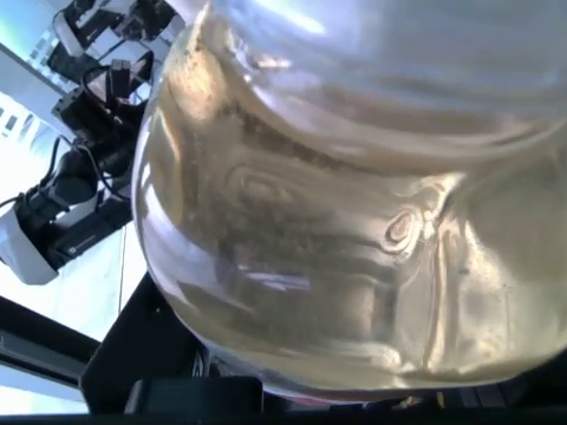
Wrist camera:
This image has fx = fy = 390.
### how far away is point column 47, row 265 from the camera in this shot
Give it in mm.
approx. 599 millimeters

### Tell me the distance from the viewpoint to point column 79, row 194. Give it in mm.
approx. 559 millimeters

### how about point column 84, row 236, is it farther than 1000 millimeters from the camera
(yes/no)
no

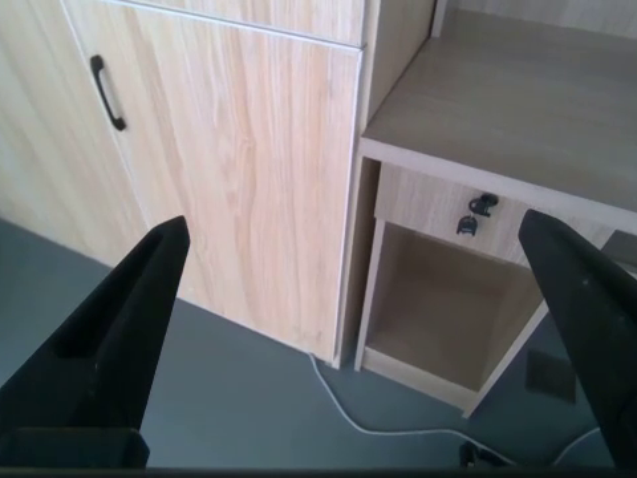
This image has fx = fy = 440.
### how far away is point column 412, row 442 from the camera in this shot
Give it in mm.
approx. 1008 millimeters

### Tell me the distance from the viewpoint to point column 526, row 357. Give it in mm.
approx. 1127 millimeters

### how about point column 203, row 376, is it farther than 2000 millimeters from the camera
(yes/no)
no

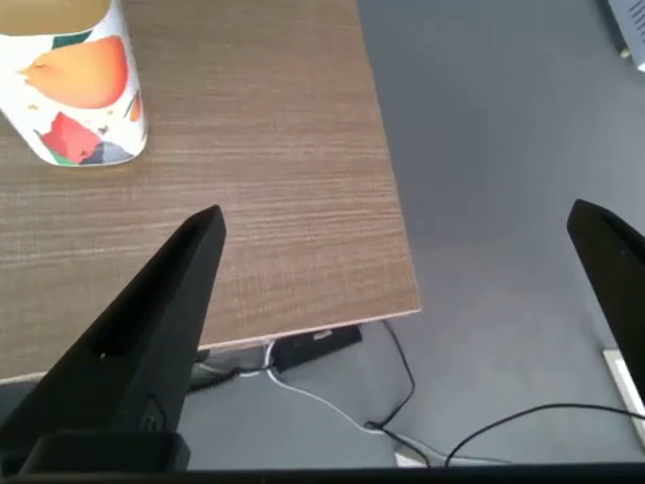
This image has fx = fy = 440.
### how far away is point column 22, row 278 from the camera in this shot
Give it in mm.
approx. 254 millimeters

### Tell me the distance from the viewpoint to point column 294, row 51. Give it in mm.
approx. 338 millimeters

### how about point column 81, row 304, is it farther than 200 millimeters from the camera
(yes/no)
yes

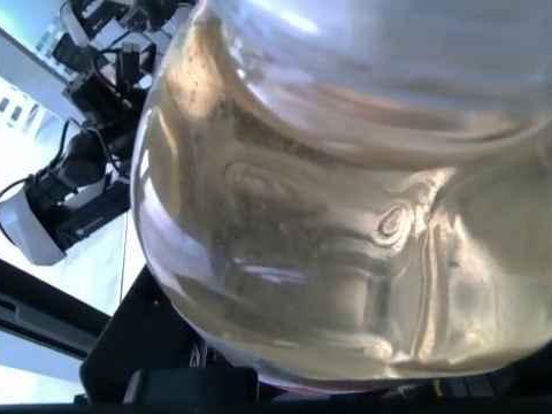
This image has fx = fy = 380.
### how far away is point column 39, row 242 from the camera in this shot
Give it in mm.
approx. 577 millimeters

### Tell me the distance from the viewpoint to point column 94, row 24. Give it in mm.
approx. 1465 millimeters

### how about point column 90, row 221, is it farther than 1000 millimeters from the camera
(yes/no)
no

